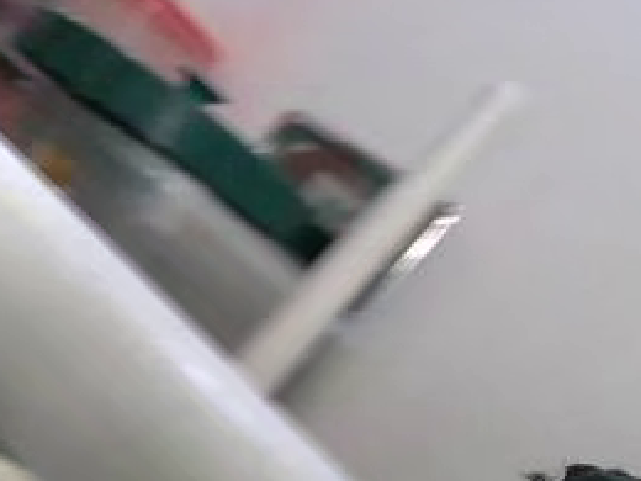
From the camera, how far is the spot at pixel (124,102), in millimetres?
Around 820 mm.
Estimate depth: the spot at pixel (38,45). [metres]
Looks like 0.840 m.
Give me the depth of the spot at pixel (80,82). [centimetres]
That's 82.4 cm.
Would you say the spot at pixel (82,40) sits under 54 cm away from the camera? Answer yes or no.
No.
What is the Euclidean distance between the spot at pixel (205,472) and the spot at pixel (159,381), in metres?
Straight line: 0.013 m.
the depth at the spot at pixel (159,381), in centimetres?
The camera is 11.9 cm from the spot at pixel (159,381).
